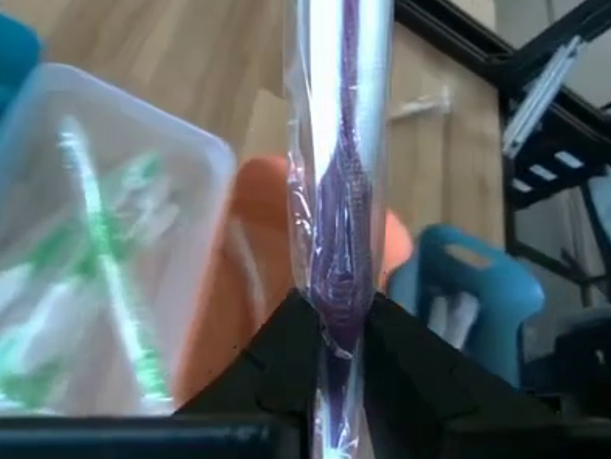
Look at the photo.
What's the distance from my viewpoint to the purple toothbrush near <336, 184> (cm)? Tell me briefly.
It's roughly 9.1 cm from the lens.
What's the distance from my viewpoint to the spot at pixel <361, 103> (cm)? Tell me briefly.
It's roughly 8.8 cm from the lens.
What's the distance from my viewpoint to the spot at pixel <218, 128> (cm)? Tell me briefly.
It's roughly 40.9 cm from the lens.
What's the distance from my viewpoint to the spot at pixel <207, 24> (cm)? Tell me briefly.
It's roughly 44.4 cm from the lens.
